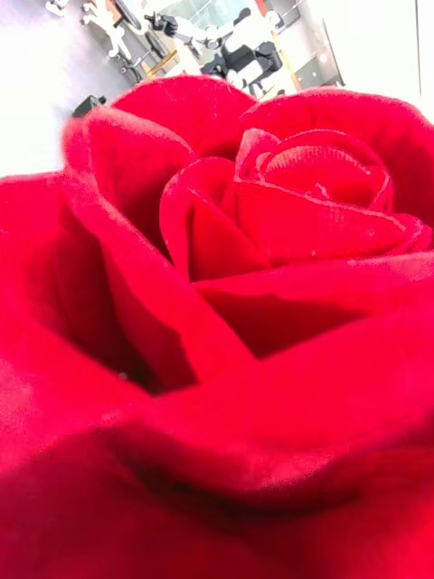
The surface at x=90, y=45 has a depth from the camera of 3.65 metres.
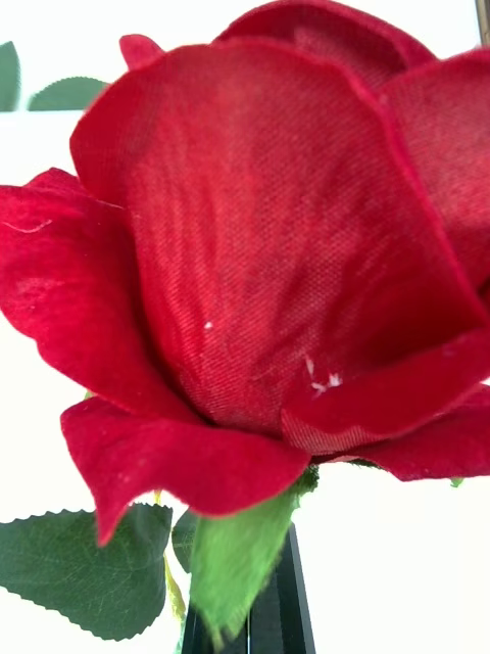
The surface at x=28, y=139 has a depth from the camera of 0.27 metres.
